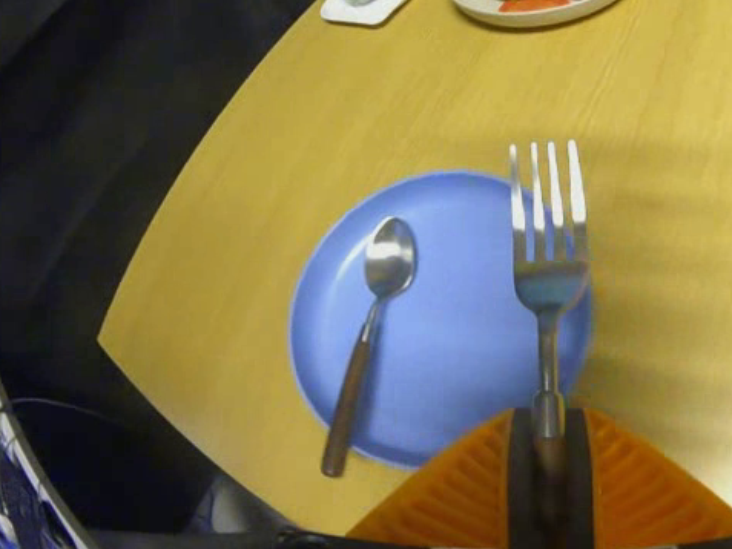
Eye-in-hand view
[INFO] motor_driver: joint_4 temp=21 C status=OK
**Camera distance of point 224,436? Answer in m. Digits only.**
0.398

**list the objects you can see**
fork, spoon, blue plate, orange gripper fingers, table, part of another dish

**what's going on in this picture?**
An orange-fingered gripper holds a fork over a blue plate with a spoon resting on it, on a light wood-look table.

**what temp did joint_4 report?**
21 C

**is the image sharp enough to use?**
Yes, it's a bit soft and grainy but the main items are clear.

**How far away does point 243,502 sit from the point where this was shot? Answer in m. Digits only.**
1.322

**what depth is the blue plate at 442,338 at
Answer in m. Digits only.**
0.312

